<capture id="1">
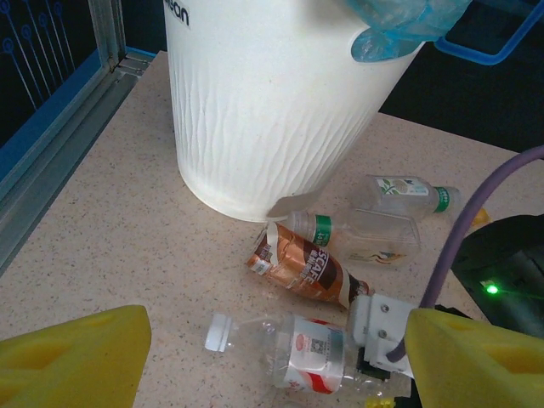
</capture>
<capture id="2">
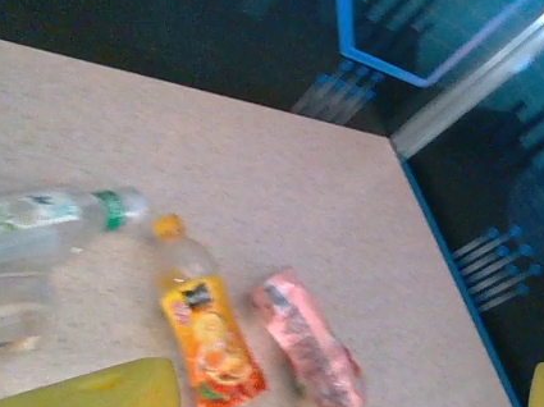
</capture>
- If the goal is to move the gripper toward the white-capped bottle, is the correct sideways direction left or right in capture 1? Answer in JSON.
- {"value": "right"}
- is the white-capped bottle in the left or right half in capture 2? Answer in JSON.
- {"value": "left"}
